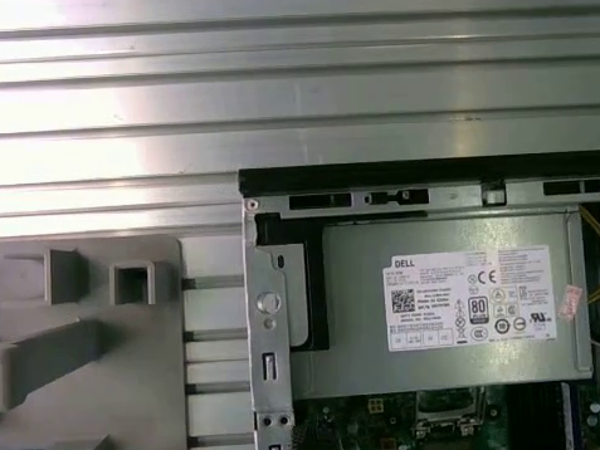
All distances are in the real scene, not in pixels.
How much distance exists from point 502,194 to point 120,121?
0.29 meters

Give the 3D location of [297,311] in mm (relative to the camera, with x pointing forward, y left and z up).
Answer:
(209, 1, -37)

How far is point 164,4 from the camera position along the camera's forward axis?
39.3 cm

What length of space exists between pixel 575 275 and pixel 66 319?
0.33 m

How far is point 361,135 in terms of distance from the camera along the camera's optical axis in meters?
0.39

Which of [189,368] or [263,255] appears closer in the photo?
[263,255]

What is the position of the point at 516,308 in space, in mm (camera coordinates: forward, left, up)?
(226, -98, -38)

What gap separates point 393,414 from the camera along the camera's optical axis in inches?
14.05

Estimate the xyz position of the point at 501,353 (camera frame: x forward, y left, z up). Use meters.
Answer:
(0.224, -0.091, -0.059)

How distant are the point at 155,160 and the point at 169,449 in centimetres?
21.8

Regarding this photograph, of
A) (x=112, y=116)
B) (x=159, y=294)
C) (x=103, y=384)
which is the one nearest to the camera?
(x=159, y=294)

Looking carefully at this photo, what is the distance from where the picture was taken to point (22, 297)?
1.188ft

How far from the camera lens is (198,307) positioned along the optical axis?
374mm

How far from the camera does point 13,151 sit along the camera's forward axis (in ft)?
1.24

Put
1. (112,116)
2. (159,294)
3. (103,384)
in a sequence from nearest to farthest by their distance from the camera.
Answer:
1. (159,294)
2. (103,384)
3. (112,116)

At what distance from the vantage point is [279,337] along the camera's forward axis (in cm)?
20.6

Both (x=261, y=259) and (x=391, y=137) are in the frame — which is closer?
(x=261, y=259)

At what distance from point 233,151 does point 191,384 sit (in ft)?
0.59

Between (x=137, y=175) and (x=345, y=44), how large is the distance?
0.19 meters

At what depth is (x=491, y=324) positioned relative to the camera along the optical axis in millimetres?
225

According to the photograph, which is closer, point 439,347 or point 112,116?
point 439,347

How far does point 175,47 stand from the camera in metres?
0.39

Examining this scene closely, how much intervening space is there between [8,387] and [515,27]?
1.401ft
